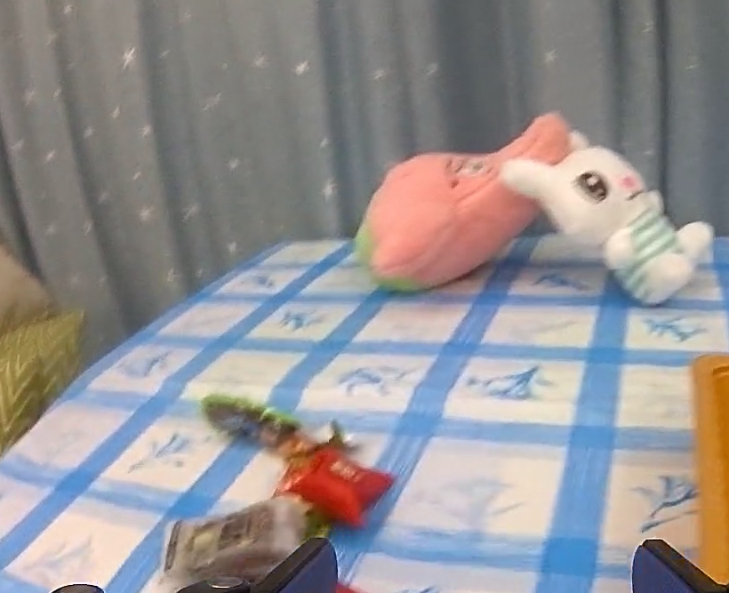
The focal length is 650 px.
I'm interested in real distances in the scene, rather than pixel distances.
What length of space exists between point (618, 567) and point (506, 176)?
0.371 meters

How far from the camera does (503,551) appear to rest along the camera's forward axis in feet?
1.034

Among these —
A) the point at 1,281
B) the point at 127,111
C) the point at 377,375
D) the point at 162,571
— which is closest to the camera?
the point at 162,571

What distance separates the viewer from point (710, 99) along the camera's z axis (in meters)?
0.686

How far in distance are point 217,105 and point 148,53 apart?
0.153 m

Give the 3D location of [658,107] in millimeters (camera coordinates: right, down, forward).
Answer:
(339, -237, 721)

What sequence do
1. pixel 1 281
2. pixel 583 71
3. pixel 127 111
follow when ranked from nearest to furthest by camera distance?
1. pixel 583 71
2. pixel 127 111
3. pixel 1 281

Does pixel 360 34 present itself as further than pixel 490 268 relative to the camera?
Yes

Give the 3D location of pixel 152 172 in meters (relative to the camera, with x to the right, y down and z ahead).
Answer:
(-0.341, -0.201, 1.017)

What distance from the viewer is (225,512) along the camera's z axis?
1.278 feet

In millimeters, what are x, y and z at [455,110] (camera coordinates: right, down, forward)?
(116, -254, 876)

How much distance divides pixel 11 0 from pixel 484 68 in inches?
34.60

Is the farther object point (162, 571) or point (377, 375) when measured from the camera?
point (377, 375)

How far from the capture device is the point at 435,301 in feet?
2.107

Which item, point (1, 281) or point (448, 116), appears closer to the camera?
point (448, 116)

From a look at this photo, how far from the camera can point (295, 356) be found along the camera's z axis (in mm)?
574

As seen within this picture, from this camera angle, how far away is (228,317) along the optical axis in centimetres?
69.5

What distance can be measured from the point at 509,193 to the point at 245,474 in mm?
350

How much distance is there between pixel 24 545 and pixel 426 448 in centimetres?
28.1

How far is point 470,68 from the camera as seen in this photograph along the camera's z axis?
86.2 cm

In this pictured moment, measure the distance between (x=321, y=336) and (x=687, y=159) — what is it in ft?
1.607

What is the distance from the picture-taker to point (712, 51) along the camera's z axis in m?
0.665

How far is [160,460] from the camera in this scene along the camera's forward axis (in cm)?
45.8
